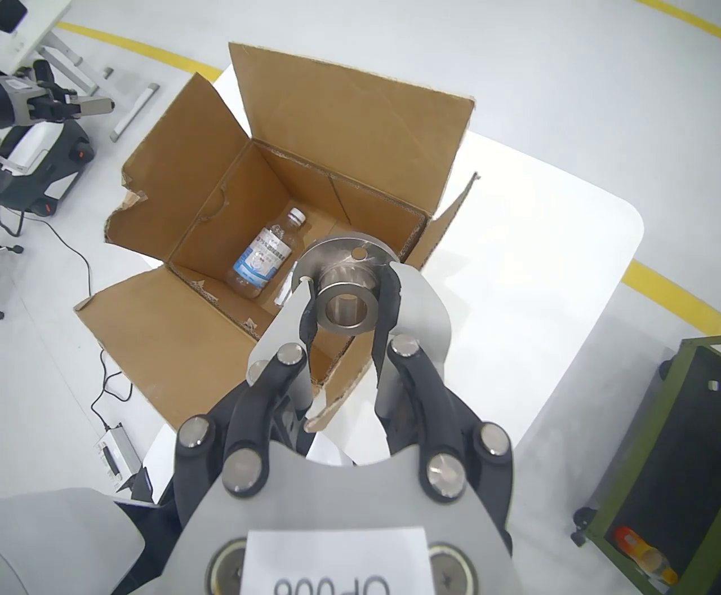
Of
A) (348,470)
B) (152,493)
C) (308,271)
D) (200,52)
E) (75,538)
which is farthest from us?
(200,52)

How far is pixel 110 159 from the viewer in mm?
1673

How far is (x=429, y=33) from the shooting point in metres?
1.344

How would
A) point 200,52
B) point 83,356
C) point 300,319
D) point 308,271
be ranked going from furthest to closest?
1. point 200,52
2. point 83,356
3. point 308,271
4. point 300,319

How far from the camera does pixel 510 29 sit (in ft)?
4.090

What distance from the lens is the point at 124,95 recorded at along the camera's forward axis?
179.5 centimetres

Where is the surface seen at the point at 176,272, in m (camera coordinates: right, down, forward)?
(-0.245, -0.025, 0.391)

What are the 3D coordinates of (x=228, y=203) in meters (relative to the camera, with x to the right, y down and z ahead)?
(-0.187, -0.139, 0.430)

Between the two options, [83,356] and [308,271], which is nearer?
[308,271]

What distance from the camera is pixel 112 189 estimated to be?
1.604 metres

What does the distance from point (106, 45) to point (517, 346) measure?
350.7 centimetres

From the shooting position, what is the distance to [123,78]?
1.848 meters

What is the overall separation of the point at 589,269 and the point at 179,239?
628mm

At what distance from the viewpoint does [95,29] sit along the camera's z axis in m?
2.156

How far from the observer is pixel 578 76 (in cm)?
111.9

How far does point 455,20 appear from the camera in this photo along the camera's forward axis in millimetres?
1329

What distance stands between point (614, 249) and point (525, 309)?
0.572 ft

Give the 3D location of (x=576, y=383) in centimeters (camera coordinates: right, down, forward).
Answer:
(80.3, 32.1, 87.6)

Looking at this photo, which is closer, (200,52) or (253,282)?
(253,282)

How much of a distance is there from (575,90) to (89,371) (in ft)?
9.003

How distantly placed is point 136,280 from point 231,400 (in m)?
0.380

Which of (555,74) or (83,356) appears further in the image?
(83,356)

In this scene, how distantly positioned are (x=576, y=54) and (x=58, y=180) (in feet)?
9.885
